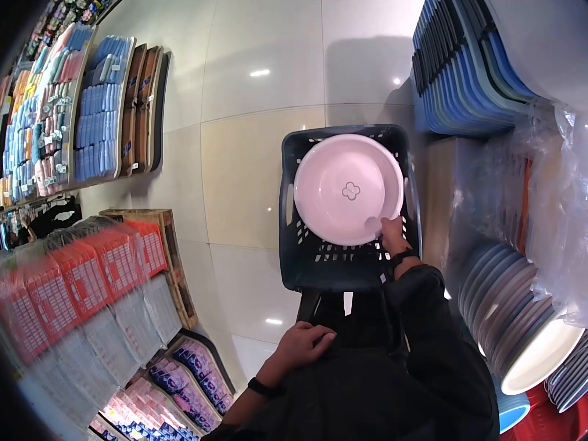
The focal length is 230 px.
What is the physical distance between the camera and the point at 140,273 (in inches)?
45.27

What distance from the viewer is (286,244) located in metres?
0.636

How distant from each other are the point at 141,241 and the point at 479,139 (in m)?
1.728

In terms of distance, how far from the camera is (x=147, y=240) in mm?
1241

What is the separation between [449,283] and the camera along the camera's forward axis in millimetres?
702

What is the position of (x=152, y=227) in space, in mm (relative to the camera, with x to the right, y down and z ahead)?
(-946, 51, 1284)

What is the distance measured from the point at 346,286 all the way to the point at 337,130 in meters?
0.463

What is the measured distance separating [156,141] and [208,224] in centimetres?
70.9

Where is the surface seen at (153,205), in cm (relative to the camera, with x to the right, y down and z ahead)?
(-109.8, -11.1, 150.5)

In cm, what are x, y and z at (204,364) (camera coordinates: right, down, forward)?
(-79.0, 120.5, 151.5)

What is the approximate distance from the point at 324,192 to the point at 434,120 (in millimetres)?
450

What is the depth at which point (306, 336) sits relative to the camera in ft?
1.276

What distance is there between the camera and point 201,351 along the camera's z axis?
1.544 metres

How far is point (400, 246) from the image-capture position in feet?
1.603

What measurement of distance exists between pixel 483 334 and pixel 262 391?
1.887 feet

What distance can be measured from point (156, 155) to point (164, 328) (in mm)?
1230

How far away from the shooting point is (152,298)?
125.7cm

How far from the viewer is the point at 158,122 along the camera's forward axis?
1252 millimetres
